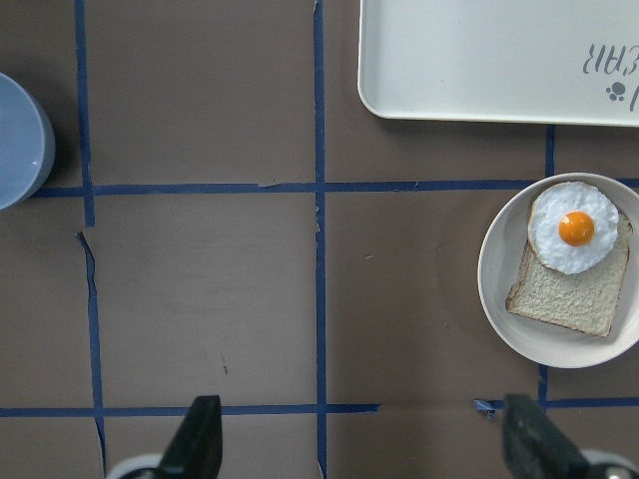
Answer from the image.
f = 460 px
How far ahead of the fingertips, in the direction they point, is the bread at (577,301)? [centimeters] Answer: 31.2 centimeters
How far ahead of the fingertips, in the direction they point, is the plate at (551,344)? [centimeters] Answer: 31.6 centimeters
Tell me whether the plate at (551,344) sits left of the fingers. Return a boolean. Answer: false
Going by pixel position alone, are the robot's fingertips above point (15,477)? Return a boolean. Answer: true
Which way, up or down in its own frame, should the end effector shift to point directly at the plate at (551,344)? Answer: down
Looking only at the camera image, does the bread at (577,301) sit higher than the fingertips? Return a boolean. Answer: true
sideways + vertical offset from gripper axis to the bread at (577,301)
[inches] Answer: 9.7 inches to the right and 1.6 inches down
